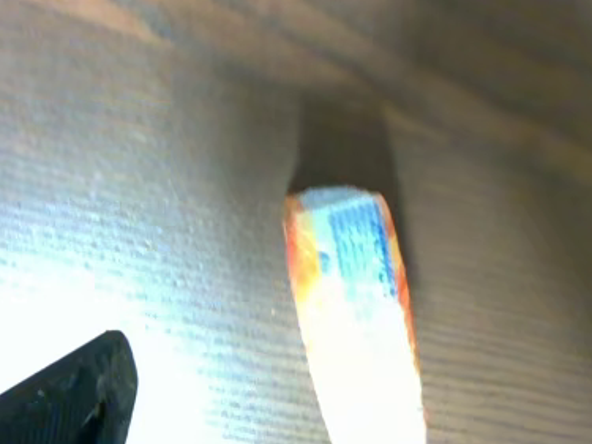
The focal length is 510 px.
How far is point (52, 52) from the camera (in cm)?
16.4
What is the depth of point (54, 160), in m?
0.165
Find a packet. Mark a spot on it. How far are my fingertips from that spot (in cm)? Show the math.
Where the fingertips would meet: at (366, 367), depth ≈ 9.5 cm
Packet: at (346, 266), depth ≈ 13.5 cm
Forward = object depth − fingertip depth = 13.5 − 9.5 = 4.0 cm
Right of the fingertips ≈ -0.5 cm
Down from the fingertips ≈ -1.2 cm
Total distance = √(forward² + right² + down²) = √(4.0² + (-0.5)² + (-1.2)²) = 4.2 cm
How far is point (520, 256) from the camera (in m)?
0.211
